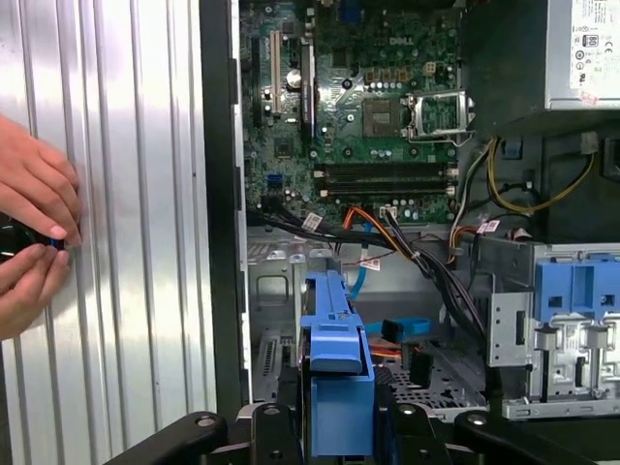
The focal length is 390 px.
**Question:** Compute the depth of the disk at (x=335, y=328) in camera coordinates. A rough figure will do. Answer in a sentence.
**Answer:** The camera is 14 cm from the disk at (x=335, y=328).

**Question:** How much distance separates the camera from the point at (x=256, y=218)? A rough figure will do. Tell me briefly.
**Answer:** 40 cm from the camera.

**Question:** How far off is the point at (x=330, y=29) from whoever took this picture? A rough figure will do. Tell me briefly.
**Answer:** Looks like 42 cm.

**Question:** How much distance separates the camera from the point at (x=463, y=213)? A rough figure will do. Answer in a sentence.
**Answer:** Its depth is about 43 cm.

**Question:** Camera-to-point at (x=31, y=337) range? A rough figure will do. Tell me briefly.
**Answer:** Roughly 45 cm.

**Question:** Range to the point at (x=278, y=326)? A rough figure will do. Answer in a sentence.
**Answer:** The depth is 45 cm.

**Question:** please estimate depth for the point at (x=190, y=305)
A rough figure will do. Tell me briefly.
**Answer:** Around 45 cm.

**Question:** What's the depth of the point at (x=425, y=27) in this frame? A rough figure will do. Answer in a sentence.
**Answer:** That's 42 cm.

